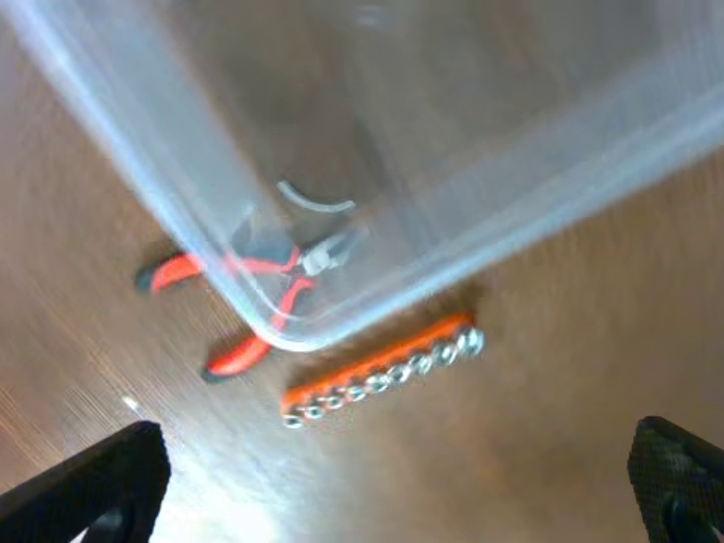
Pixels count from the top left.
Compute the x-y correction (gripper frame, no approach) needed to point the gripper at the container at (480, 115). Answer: right by 40 mm, then up by 33 mm
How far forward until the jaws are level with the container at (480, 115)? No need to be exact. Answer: around 196 mm
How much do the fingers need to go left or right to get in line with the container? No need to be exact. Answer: right by 40 mm
